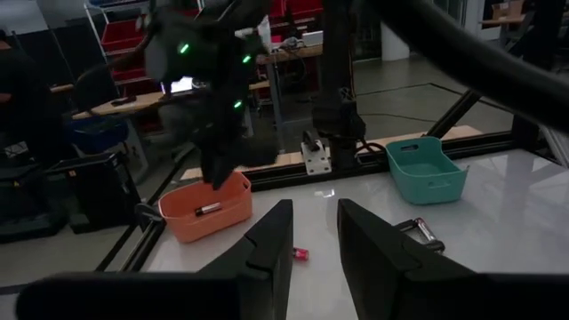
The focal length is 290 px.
Seen from the wrist camera, the small battery at 300,256 sits off the gripper axis vertically, at 20.3 cm down.
Measured from the camera, the small battery at 300,256 is 39.8 cm away.
